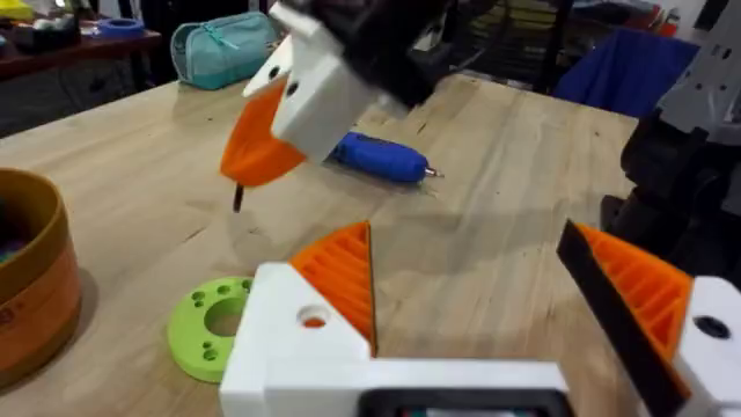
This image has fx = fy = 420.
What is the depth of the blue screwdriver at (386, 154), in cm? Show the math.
Physical size: about 4.6 cm
Edges: (379, 177), (390, 142)
Apparent size = sqrt((390 - 379)^2 + (177 - 142)^2) = 37 px
Distance from the camera = focal length * physical size / apparent size = 420 * 4.6 / 37 = 52.2 cm
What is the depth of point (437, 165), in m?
0.581
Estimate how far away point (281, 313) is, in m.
0.109
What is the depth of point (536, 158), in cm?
63.2
